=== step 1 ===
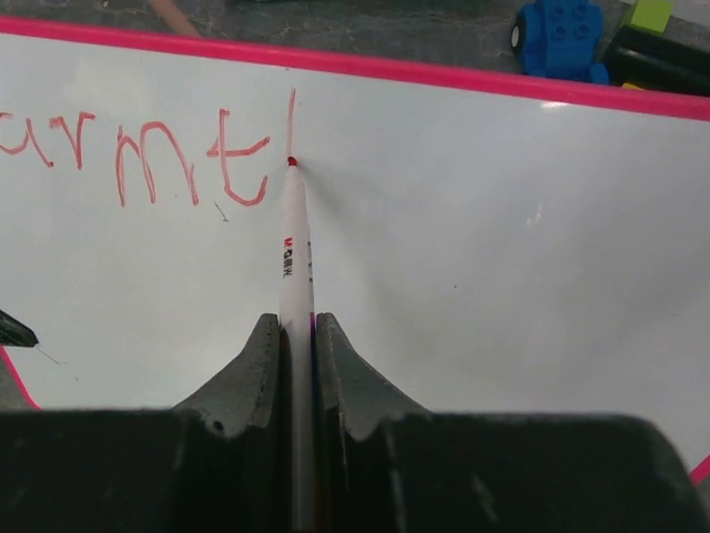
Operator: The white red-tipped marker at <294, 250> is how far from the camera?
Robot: 148 mm
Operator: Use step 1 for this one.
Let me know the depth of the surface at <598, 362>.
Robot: 216 mm
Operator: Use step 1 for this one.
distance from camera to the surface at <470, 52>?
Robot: 408 mm
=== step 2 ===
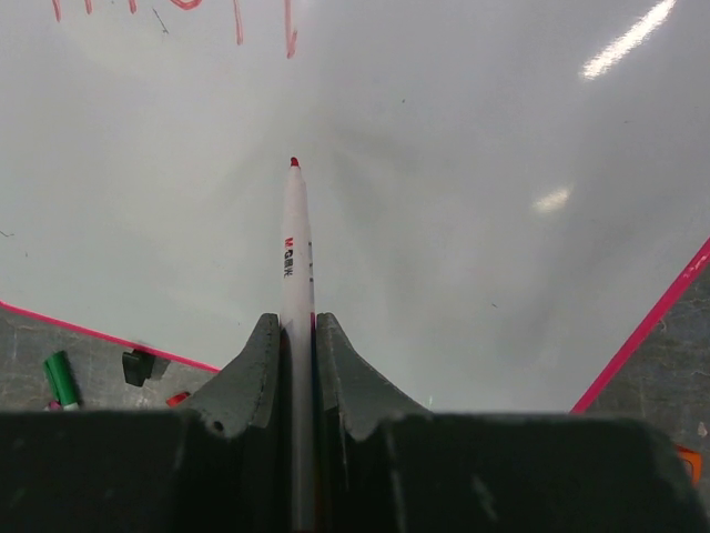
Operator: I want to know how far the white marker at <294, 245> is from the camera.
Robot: 150 mm
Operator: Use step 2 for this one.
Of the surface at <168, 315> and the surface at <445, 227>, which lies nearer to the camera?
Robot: the surface at <445, 227>
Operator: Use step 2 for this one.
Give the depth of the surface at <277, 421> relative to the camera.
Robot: 69 mm
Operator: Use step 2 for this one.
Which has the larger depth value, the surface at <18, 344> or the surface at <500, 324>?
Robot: the surface at <18, 344>
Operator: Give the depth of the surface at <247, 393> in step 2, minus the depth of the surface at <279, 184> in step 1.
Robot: -109 mm
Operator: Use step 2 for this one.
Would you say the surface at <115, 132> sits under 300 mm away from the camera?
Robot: yes
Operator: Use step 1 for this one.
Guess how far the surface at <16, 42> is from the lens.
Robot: 173 mm
